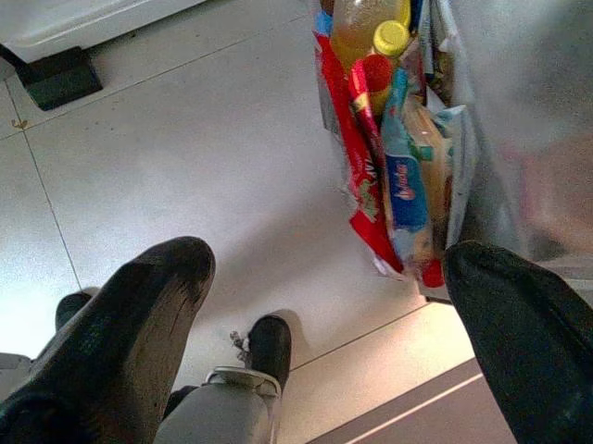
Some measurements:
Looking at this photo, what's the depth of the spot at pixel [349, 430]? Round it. It's about 60 centimeters away.
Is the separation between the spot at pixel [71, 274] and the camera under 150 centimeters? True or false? true
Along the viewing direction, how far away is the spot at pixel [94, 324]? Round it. It's about 6 centimeters away.
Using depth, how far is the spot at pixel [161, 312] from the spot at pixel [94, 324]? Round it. Best guess: 1 centimeter.
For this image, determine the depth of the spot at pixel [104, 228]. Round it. About 63 centimeters.
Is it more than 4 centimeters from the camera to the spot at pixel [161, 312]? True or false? true
